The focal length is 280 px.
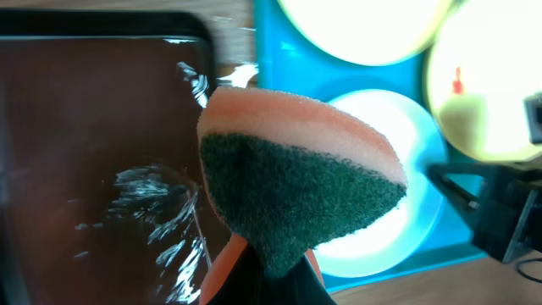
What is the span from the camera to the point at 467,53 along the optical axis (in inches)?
11.24

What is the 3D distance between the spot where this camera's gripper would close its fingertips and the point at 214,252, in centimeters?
17.9

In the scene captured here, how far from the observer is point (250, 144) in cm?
6.5

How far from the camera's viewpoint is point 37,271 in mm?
220

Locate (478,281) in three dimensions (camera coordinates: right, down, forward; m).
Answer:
(0.264, 0.164, 0.348)

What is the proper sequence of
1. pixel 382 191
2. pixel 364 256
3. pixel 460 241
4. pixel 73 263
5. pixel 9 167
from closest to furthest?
1. pixel 382 191
2. pixel 9 167
3. pixel 73 263
4. pixel 364 256
5. pixel 460 241

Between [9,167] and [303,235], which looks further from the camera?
[9,167]

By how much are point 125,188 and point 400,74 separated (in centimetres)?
28.0

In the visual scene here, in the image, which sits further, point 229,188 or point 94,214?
point 94,214

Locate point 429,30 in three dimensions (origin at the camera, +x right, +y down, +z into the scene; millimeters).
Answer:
(151, -118, 262)

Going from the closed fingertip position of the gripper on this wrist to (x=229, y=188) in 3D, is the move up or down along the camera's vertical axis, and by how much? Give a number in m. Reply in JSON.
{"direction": "up", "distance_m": 0.025}

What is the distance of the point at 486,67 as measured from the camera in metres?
0.296

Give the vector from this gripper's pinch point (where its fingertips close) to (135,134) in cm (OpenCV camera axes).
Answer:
(-11.1, -4.9, 12.9)

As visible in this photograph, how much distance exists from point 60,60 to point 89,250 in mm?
153

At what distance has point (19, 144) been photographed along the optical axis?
0.205m

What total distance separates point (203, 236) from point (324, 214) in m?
0.204

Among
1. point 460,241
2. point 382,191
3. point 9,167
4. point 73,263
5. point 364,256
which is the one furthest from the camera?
point 460,241

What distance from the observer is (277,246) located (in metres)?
0.073

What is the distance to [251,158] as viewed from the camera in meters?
0.066

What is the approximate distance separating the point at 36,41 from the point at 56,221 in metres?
0.138

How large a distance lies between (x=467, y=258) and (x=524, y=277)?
0.372ft

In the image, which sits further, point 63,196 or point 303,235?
point 63,196

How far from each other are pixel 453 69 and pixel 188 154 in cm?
27.9

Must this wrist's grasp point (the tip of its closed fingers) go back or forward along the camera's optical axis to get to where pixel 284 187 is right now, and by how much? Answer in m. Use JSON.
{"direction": "back", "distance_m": 0.028}

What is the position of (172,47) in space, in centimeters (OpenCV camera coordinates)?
(-8.1, -8.5, 22.1)

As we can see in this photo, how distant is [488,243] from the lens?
22.0 centimetres

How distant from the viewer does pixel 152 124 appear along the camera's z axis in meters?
0.226
